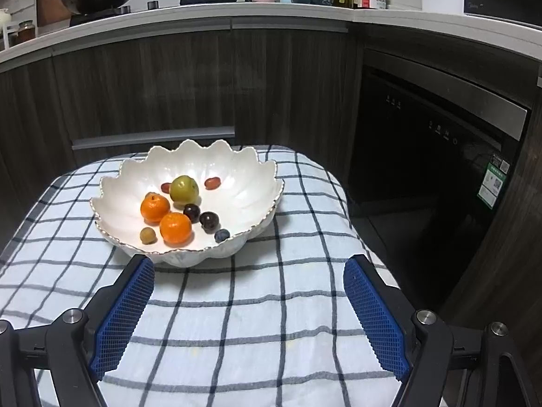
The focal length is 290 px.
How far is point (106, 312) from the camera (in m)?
0.07
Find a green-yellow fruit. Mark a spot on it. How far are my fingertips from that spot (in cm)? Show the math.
Where the fingertips would meet: at (251, 256), depth ≈ 12.9 cm
Green-yellow fruit: at (184, 189), depth ≈ 43.6 cm
Forward = object depth - fingertip depth = 43.6 - 12.9 = 30.7 cm
Right of the fingertips ≈ -10.1 cm
Down from the fingertips ≈ -1.7 cm
Distance = sqrt(forward^2 + right^2 + down^2) = sqrt(30.7^2 + (-10.1)^2 + (-1.7)^2) = 32.4 cm
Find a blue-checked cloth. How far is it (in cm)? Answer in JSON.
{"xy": [245, 321], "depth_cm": 28.0}
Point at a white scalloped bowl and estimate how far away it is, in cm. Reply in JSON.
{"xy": [241, 182], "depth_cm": 48.7}
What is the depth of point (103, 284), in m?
0.32
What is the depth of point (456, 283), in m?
0.43
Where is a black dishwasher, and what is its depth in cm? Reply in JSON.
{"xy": [430, 153], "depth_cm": 52.3}
